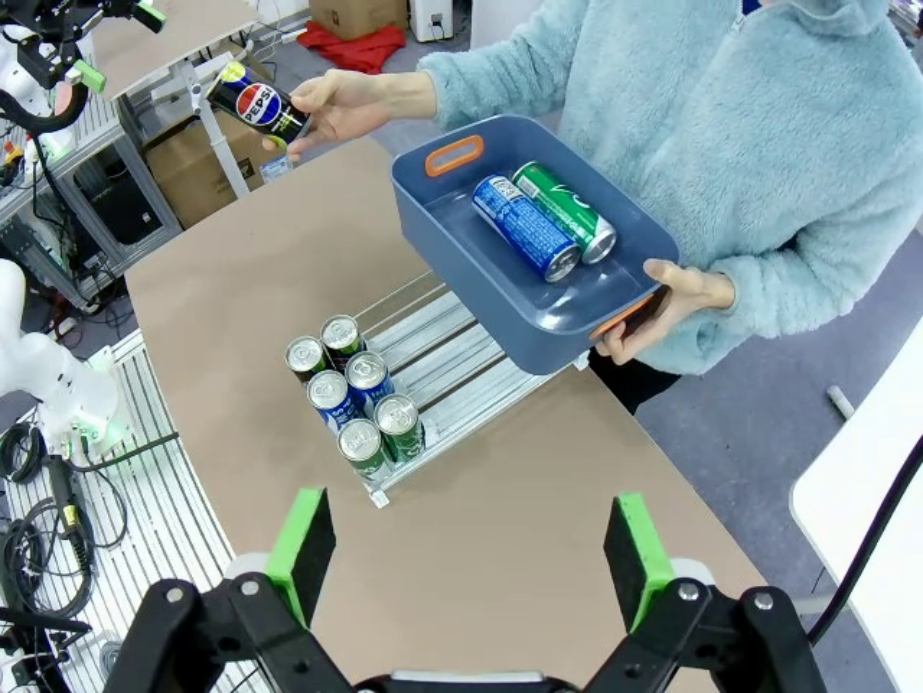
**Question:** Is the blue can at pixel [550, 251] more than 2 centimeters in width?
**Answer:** yes

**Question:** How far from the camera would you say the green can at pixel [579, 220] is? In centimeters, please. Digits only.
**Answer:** 52.8

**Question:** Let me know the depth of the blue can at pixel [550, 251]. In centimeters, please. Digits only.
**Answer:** 51.1

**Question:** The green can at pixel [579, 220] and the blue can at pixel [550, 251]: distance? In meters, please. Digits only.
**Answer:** 0.056

